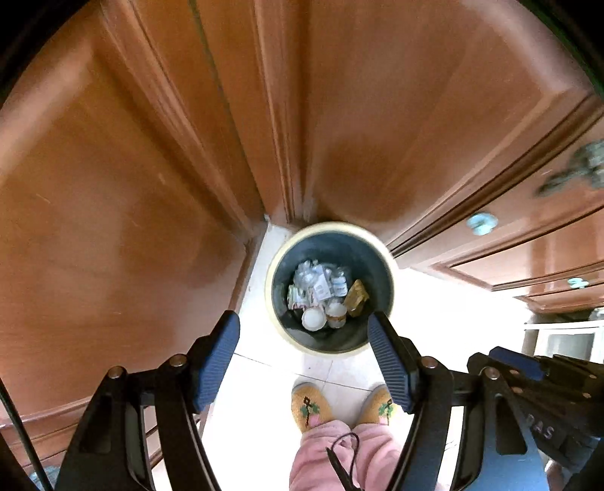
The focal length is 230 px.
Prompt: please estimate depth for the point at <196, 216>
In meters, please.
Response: 0.262 m

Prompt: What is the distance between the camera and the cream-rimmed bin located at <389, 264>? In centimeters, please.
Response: 41.8 cm

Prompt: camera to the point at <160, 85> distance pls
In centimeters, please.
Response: 11.4 cm

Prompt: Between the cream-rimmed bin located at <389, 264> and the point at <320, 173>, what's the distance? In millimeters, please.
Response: 214 mm

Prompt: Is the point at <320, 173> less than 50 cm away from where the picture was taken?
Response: yes

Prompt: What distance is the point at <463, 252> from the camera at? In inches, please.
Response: 15.8 in

